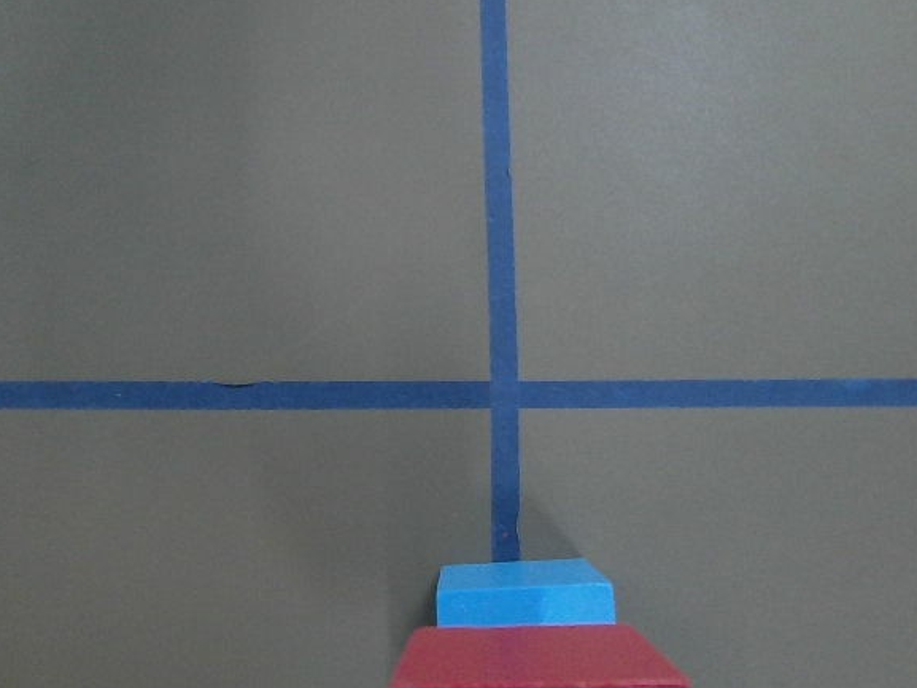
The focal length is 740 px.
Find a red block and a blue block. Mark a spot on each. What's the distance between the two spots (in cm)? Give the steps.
Red block: at (588, 676), depth ≈ 13.4 cm
Blue block: at (566, 591), depth ≈ 21.1 cm
Offset in the image plane ≈ 1.1 cm
Depth offset = 21.1 - 13.4 = 7.7 cm
Distance = √(offset in the image plane² + depth offset²) = √(1.1² + 7.7²) = 7.8 cm
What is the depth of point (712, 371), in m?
0.265
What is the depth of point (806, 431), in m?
0.263
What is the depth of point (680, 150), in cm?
27.5
